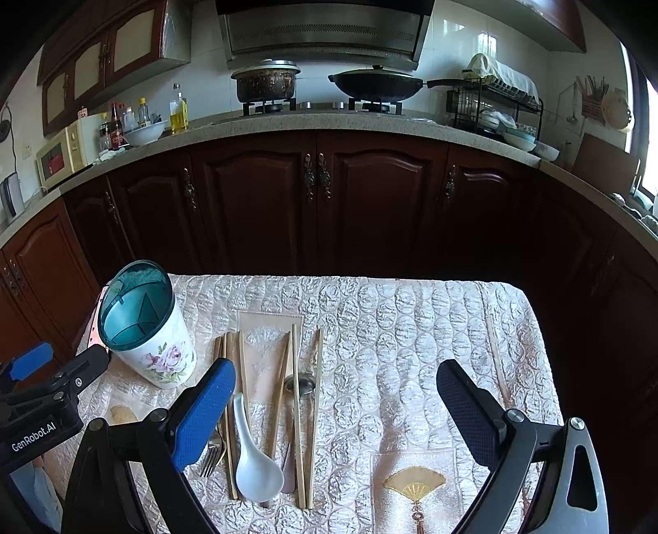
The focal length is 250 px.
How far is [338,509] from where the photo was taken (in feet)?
0.622

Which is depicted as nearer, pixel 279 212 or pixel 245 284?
pixel 245 284

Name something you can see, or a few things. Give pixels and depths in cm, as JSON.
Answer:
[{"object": "quilted tablecloth", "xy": [411, 329], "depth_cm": 35.0}]

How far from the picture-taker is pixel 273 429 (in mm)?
259

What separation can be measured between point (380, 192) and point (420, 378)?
1.965 feet

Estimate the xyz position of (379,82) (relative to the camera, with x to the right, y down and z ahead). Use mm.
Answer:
(161, -701, 623)

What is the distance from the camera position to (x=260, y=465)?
8.82 inches

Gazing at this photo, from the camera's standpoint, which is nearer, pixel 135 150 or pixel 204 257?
pixel 135 150

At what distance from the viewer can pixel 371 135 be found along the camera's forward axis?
61.4 cm

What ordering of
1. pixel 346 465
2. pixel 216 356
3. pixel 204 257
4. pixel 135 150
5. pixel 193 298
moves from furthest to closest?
pixel 204 257
pixel 135 150
pixel 193 298
pixel 216 356
pixel 346 465

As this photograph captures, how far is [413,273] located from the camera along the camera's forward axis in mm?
938

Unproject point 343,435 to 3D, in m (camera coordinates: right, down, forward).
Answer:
(0.013, 0.164, 0.257)

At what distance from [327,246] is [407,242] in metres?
0.278

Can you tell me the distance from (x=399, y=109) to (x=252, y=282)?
0.887m

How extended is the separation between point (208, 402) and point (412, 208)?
814 millimetres

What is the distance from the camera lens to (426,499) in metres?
0.191

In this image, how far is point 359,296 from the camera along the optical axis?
36.7 centimetres

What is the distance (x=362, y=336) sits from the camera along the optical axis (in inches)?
13.77
